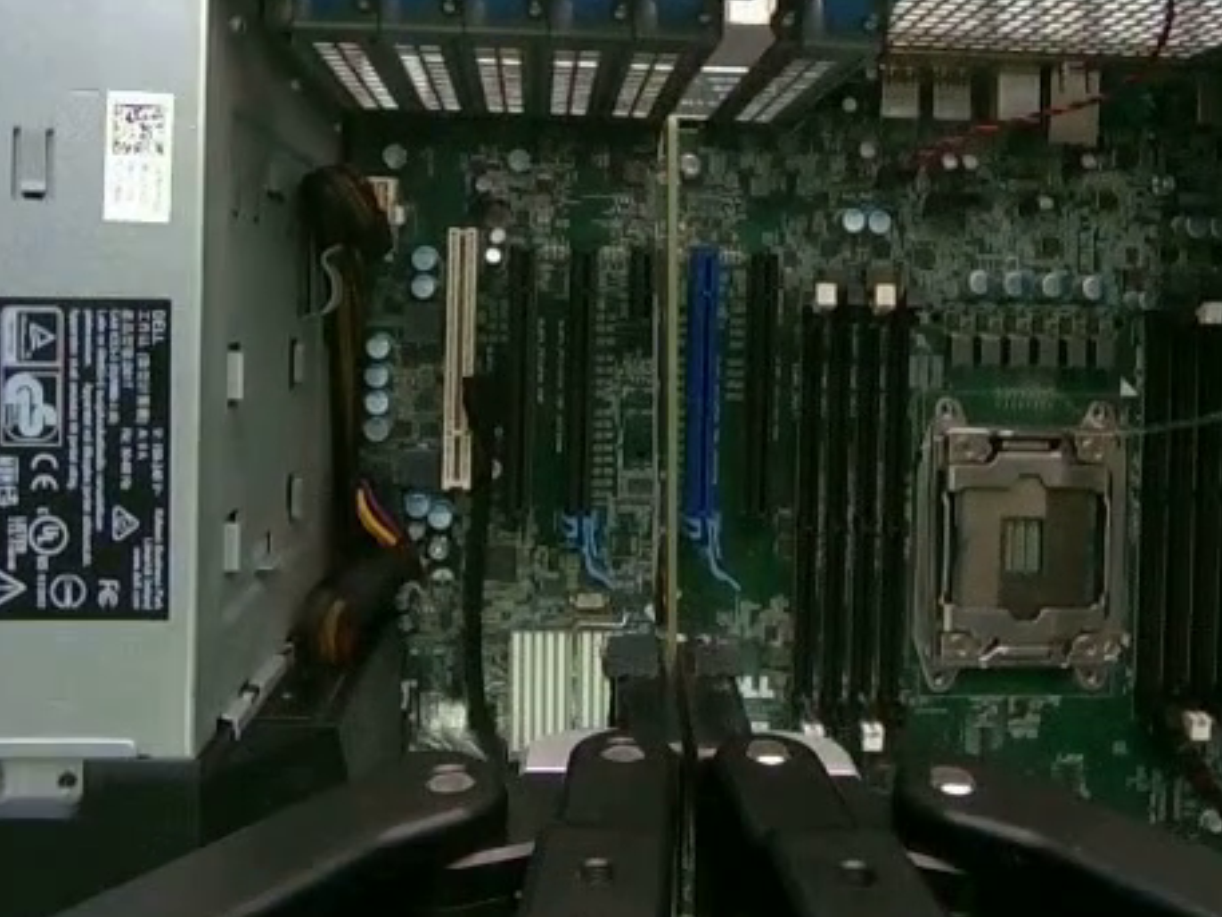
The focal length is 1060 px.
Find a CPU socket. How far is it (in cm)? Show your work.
Position in the image: (1020, 525)
Edge pixels: (1018, 665), (1022, 430)
Span in the image = √((1022 − 1018)² + (665 − 430)²) = 235 px
Actual span ≈ 8.2 cm
Distance from the camera = focal length × actual span / span in the image = 1060 × 8.2 / 235 = 37.0 cm
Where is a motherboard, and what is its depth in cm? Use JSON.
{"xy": [894, 364], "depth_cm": 36.3}
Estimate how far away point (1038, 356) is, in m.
0.36
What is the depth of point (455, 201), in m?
0.36
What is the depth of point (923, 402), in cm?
36.6
